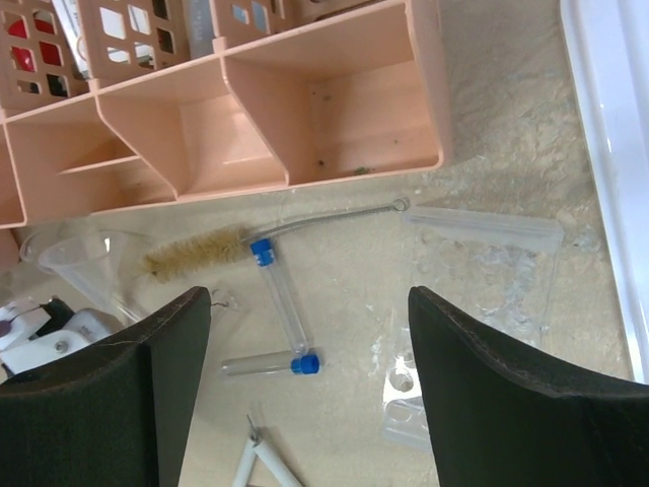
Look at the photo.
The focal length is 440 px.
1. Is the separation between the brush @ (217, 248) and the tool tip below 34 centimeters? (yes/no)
yes
